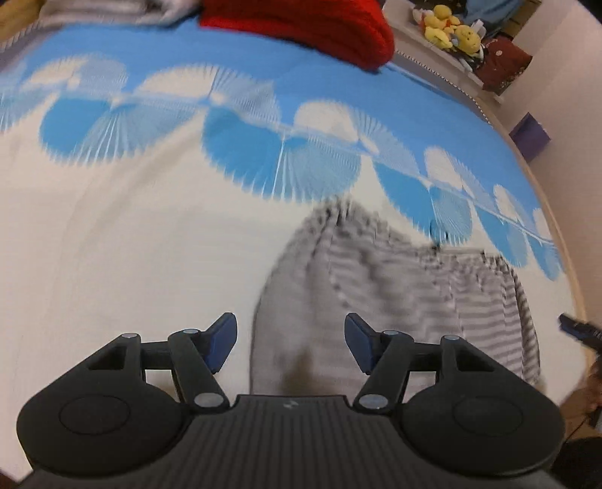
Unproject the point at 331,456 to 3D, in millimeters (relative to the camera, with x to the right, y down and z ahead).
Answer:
(7, 39, 43)

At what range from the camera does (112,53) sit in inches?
14.11

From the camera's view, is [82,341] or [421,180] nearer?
[82,341]

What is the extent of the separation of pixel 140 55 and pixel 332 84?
41.4cm

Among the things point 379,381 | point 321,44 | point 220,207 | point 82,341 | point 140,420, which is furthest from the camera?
point 321,44

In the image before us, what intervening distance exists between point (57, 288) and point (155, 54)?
471 mm

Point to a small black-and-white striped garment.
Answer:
[395,286]

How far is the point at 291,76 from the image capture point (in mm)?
493

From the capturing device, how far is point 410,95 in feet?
2.289

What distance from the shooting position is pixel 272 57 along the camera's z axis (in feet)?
1.682

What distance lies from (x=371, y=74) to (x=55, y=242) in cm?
82.2

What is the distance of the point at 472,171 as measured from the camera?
2.007 ft

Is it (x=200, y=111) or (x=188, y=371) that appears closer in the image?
(x=188, y=371)

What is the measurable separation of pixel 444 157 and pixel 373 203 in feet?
1.114

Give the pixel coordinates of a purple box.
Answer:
(528, 135)

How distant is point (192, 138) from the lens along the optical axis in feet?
1.070

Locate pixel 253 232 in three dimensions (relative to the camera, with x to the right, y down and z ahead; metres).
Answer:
(-0.045, -0.021, 0.296)

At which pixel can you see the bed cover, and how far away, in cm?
(131, 244), 24.0 cm

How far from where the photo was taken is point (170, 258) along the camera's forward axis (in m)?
0.250

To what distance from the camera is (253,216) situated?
1.002ft
